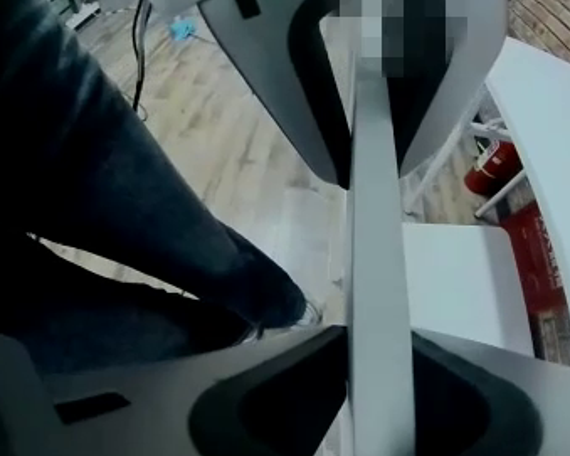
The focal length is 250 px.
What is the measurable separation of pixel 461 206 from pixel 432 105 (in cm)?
110.4

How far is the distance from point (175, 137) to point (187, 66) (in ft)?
2.16

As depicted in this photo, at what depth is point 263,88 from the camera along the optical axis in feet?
0.30

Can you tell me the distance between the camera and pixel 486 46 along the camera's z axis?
0.06 m

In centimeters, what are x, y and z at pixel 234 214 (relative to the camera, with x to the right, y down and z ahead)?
(-19.7, -5.1, 103.5)

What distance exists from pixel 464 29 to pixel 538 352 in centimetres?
112.6

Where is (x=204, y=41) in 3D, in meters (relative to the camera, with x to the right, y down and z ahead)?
(-0.674, -1.325, 1.669)

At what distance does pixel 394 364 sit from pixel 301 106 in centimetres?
9.6

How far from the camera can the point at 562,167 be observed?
6.84 inches

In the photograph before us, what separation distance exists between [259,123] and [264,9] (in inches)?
49.27

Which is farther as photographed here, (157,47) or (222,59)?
(157,47)

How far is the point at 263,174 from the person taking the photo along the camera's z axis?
3.602ft

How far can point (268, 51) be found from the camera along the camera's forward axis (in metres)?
0.08

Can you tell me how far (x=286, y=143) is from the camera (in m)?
1.16

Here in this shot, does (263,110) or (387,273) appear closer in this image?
(387,273)

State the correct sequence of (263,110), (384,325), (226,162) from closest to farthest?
(384,325)
(226,162)
(263,110)

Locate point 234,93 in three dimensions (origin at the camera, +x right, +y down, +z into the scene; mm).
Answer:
(-310, -727, 1354)

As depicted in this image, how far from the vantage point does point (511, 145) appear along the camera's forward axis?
67.5 centimetres

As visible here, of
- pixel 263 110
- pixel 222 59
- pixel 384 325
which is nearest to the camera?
pixel 384 325

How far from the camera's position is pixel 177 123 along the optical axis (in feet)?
4.24

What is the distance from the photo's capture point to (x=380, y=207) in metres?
0.09

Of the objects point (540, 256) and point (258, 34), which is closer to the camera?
point (258, 34)

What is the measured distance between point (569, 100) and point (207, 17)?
0.53 metres
